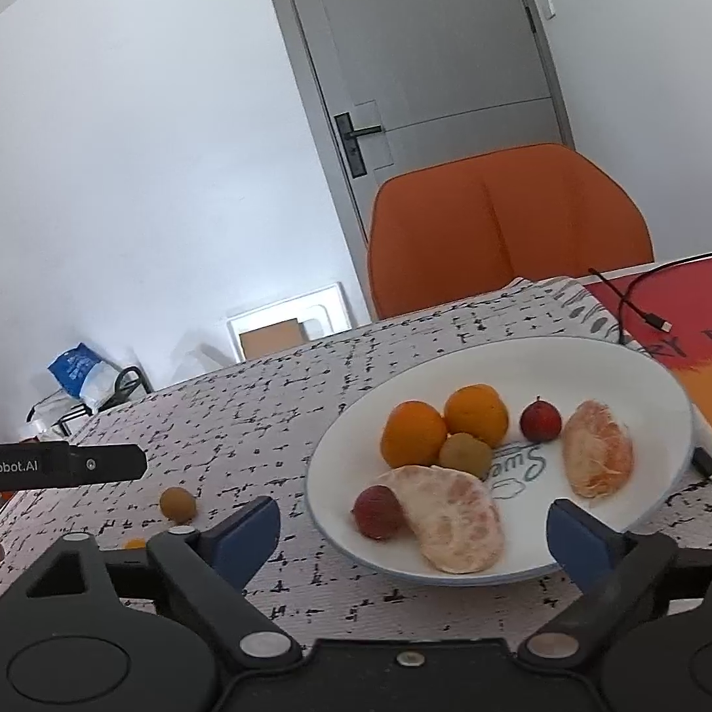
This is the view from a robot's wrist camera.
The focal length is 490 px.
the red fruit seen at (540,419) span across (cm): 2.5
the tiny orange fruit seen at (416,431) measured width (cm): 3.4
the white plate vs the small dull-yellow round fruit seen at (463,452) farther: white plate
